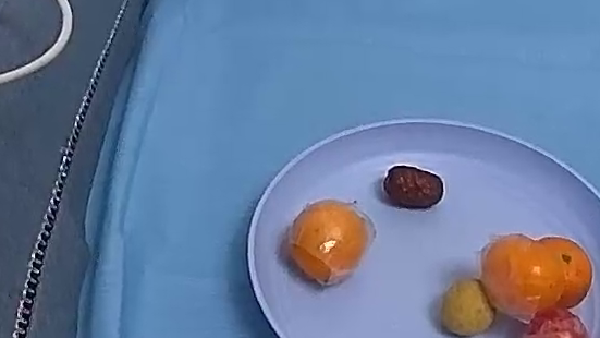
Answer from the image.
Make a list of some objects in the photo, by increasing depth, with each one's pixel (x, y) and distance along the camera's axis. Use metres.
orange fruit: [523, 276]; 0.356 m
yellow-green round fruit: [466, 309]; 0.375 m
orange fruit: [576, 264]; 0.380 m
orange fruit: [329, 239]; 0.390 m
brown dried date: [406, 186]; 0.431 m

